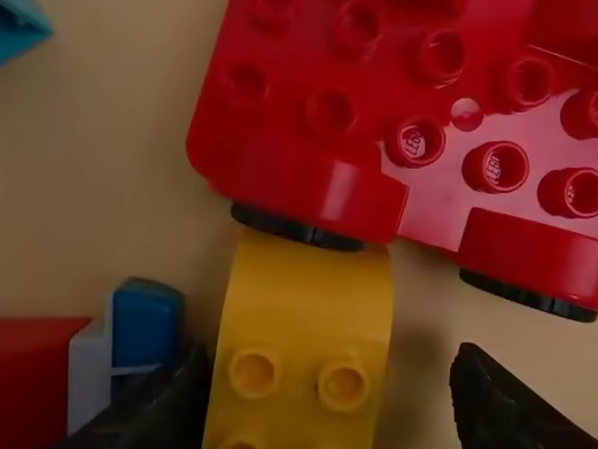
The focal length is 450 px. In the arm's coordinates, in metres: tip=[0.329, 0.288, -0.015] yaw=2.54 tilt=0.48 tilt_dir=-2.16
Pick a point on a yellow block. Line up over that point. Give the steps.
Yellow block: pixel (293, 369)
Going straight down, the gripper lands at: (327, 369)
Offset right in the image: about -0.006 m
Offset up in the image: about 0.005 m
Image right, in the arm's axes = (cos(yaw), sin(yaw)) = (cos(2.54), sin(2.54)) = (-0.824, 0.566)
Image up, in the arm's axes = (-sin(yaw), cos(yaw)) = (-0.566, -0.824)
Move = offset right * image right + offset up * image up = -0.006 * (-0.824, 0.566) + 0.005 * (-0.566, -0.824) = (0.002, -0.008) m
Target = tip + move = (0.329, 0.288) + (0.002, -0.008) = (0.331, 0.280) m
Distance to move = sqrt(0.002^2 + (-0.008)^2) = 0.008 m
Already lined up (within 0.02 m)? 0.008 < 0.02, so yes
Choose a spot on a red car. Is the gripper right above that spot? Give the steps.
Red car: pixel (465, 115)
Going straight down, the gripper lands at: (327, 369)
Offset right in the image: about 0.026 m
Offset up in the image: about 0.051 m
Image right, in the arm's axes = (cos(yaw), sin(yaw)) = (cos(2.54), sin(2.54)) = (-0.824, 0.566)
Image up, in the arm's axes = (-sin(yaw), cos(yaw)) = (-0.566, -0.824)
Move = offset right * image right + offset up * image up = 0.026 * (-0.824, 0.566) + 0.051 * (-0.566, -0.824) = (-0.050, -0.027) m
Target = tip + move = (0.329, 0.288) + (-0.050, -0.027) = (0.279, 0.261) m
Distance to move = sqrt((-0.050)^2 + (-0.027)^2) = 0.057 m
Lined up (within 0.02 m)? 0.057 >= 0.02, so no
